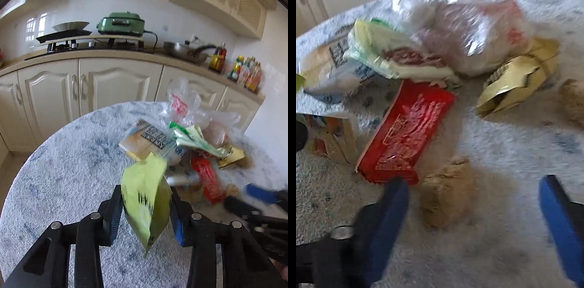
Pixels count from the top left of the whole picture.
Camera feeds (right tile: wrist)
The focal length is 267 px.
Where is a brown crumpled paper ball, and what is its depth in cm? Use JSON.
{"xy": [450, 199], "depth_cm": 12.3}
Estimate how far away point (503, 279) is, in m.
0.10
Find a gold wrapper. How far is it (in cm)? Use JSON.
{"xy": [521, 81], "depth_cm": 12.7}
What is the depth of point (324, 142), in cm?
14.7
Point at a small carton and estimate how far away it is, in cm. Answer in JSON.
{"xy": [330, 137], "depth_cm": 14.4}
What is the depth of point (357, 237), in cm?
7.0
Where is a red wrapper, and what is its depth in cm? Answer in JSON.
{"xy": [405, 135], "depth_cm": 14.9}
